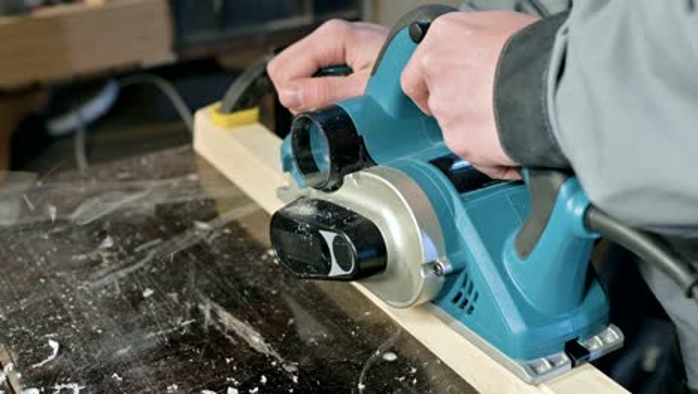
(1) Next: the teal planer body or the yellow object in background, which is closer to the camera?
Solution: The teal planer body
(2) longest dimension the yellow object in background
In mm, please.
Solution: Approx. 45 millimeters
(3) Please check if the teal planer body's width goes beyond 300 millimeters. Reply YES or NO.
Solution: NO
